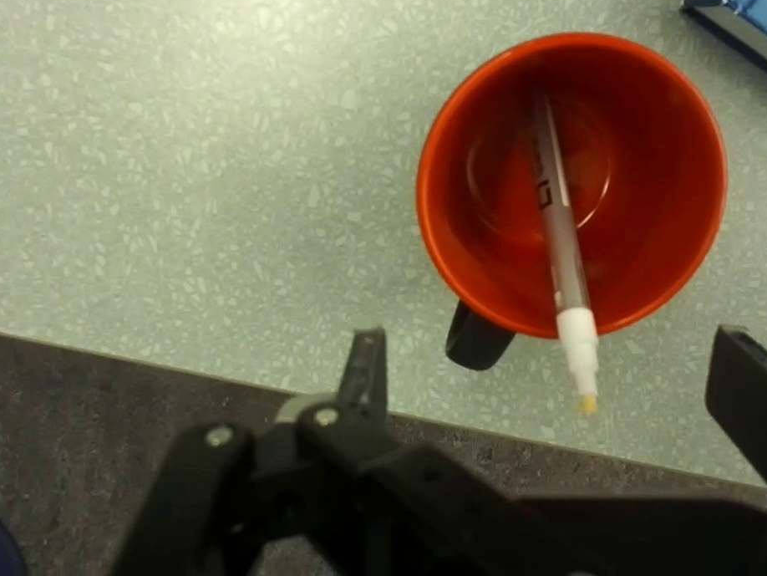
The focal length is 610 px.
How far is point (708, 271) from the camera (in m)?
0.267
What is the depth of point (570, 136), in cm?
24.6
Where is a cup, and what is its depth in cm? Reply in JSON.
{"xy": [634, 119], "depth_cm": 20.8}
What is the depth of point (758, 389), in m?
0.137
